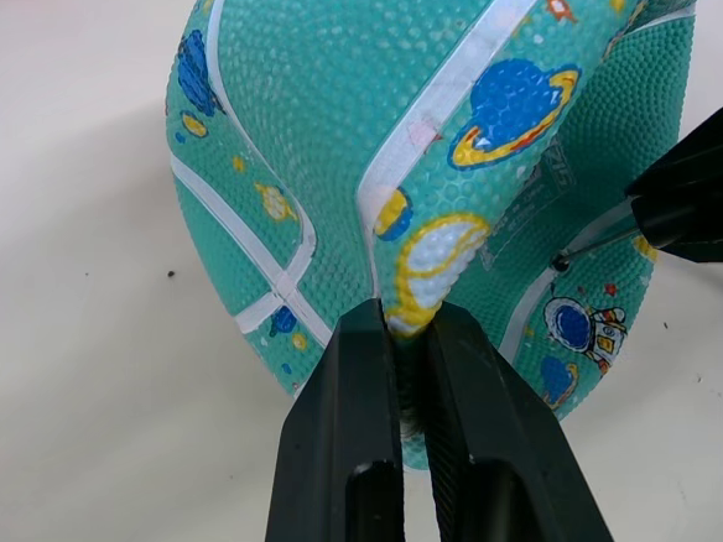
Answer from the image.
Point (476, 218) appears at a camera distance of 7.5 centimeters.
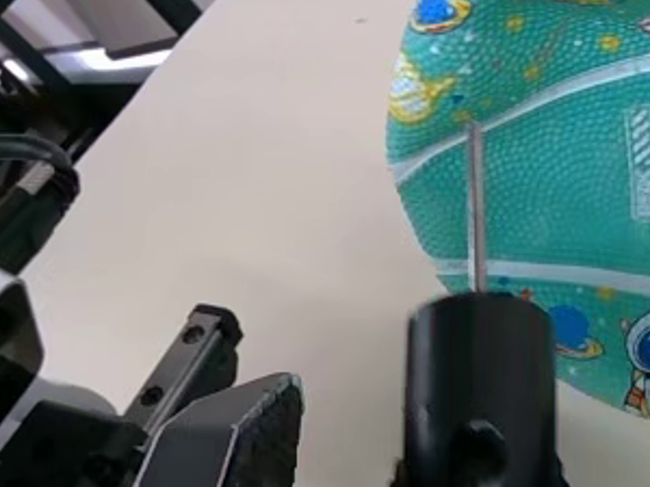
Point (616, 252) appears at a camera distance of 23.3 centimeters.
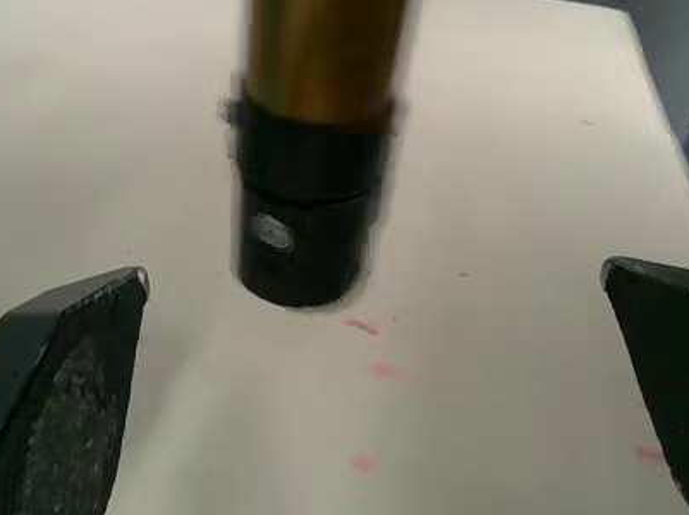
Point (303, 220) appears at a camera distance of 10.1 centimeters.
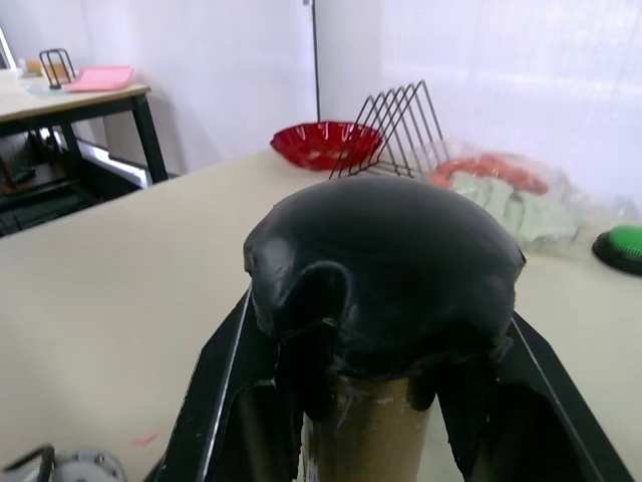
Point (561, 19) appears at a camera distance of 60.7 centimeters.
